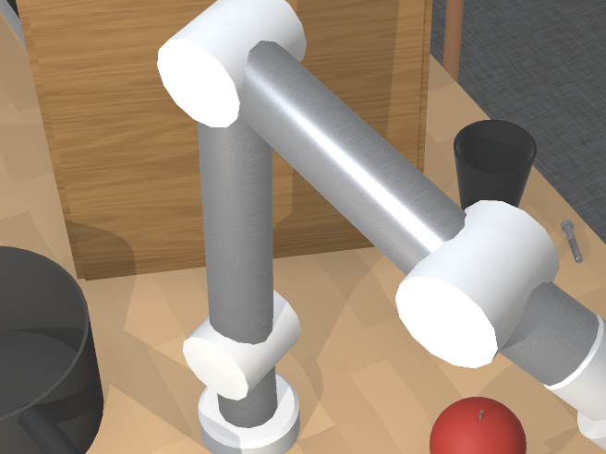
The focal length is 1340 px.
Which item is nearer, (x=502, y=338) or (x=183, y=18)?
(x=502, y=338)

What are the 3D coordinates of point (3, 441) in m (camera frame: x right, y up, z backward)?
(-0.241, -0.172, -1.083)

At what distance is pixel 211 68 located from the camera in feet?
2.758

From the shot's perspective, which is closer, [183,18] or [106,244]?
[183,18]

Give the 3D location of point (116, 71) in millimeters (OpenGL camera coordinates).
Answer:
(-158, 132, -1141)

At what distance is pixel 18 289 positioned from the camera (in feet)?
4.033

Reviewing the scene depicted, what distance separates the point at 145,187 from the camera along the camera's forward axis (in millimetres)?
1241

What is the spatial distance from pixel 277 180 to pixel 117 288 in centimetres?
19.5

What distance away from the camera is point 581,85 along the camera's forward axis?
258.3 centimetres

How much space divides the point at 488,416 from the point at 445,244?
37.6cm

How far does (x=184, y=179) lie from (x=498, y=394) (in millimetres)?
347

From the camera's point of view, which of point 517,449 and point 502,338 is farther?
point 517,449

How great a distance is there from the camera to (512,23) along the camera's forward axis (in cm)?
272.4

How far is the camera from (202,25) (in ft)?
2.783

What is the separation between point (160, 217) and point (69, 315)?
0.129 m

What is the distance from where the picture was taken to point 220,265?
1.001 m

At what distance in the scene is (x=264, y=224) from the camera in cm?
97.7
